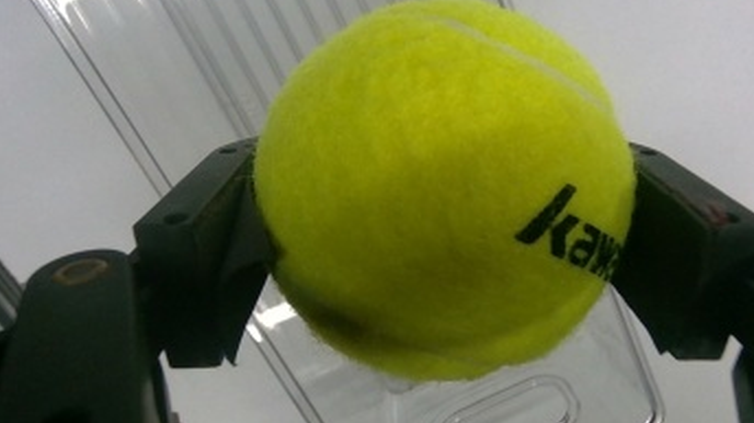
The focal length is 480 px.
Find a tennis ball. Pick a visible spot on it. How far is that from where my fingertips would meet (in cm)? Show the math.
Where the fingertips would meet: at (433, 179), depth: about 10.8 cm
Tennis ball: at (446, 172), depth: about 5.4 cm
Forward = object depth - fingertip depth = 5.4 - 10.8 = -5.4 cm
Right of the fingertips: about -0.1 cm
Down from the fingertips: about 0.2 cm
Total distance = sqrt(forward^2 + right^2 + down^2) = sqrt((-5.4)^2 + (-0.1)^2 + 0.2^2) = 5.4 cm
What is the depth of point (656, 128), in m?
0.20
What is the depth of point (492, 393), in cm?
23.0
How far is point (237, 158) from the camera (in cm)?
8.9
